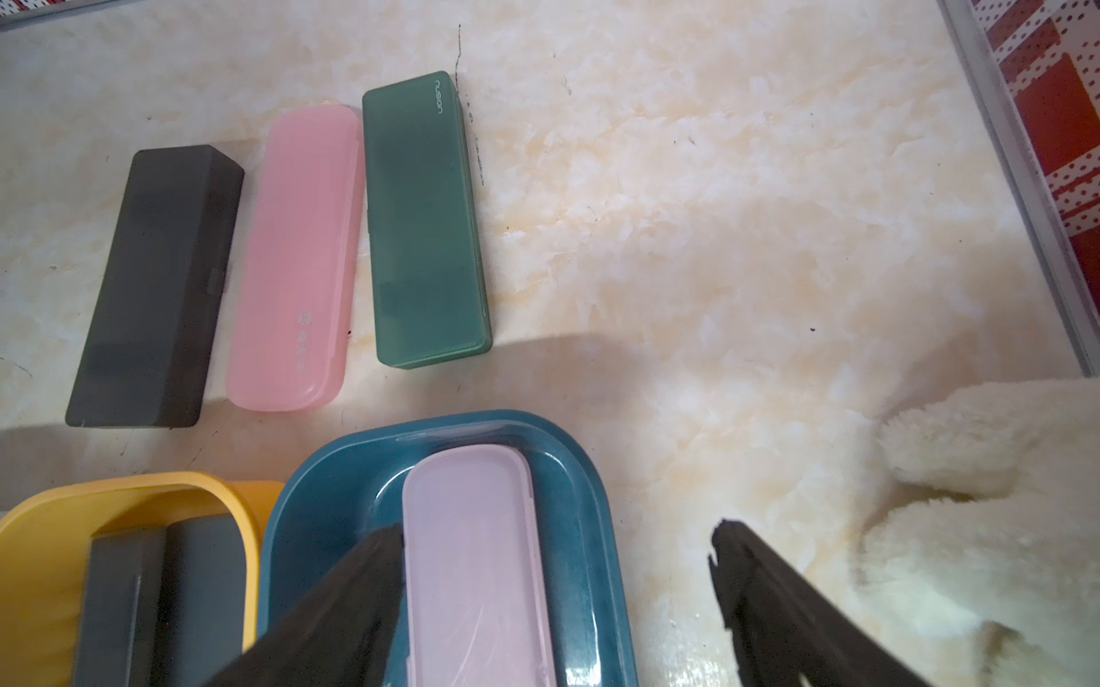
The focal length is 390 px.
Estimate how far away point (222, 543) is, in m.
0.223
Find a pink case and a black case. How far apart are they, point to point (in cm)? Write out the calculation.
Pink case: at (288, 349), depth ≈ 26.5 cm
Black case: at (139, 385), depth ≈ 26.1 cm
Offset in the image plane ≈ 10.1 cm
Depth offset = 26.5 − 26.1 = 0.4 cm
Distance = √(offset in the image plane² + depth offset²) = √(10.1² + 0.4²) = 10.1 cm
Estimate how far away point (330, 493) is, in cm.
21.2
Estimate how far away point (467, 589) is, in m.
0.197
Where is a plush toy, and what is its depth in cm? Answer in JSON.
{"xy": [991, 554], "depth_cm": 15.1}
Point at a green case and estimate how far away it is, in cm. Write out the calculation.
Position in the image: (421, 222)
Edge pixels: (400, 82), (436, 362)
Span in pixels = √((436 − 400)² + (362 − 82)²) = 282 px
True span ≈ 20.5 cm
Depth = focal length × true span ÷ span in pixels = 390 × 20.5 ÷ 282 = 28.4 cm
